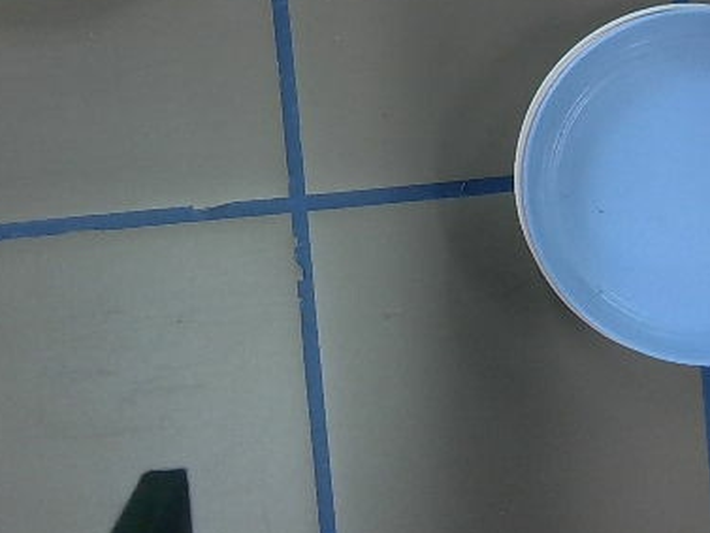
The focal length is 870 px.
In the gripper frame, the blue plate near (703,177)'s up/down displacement from the approach line is 14 mm up.
In the gripper's forward direction, the gap from the tips to the blue plate near (703,177) measures 373 mm.
The TCP must translate sideways to align with the blue plate near (703,177), by 182 mm right.
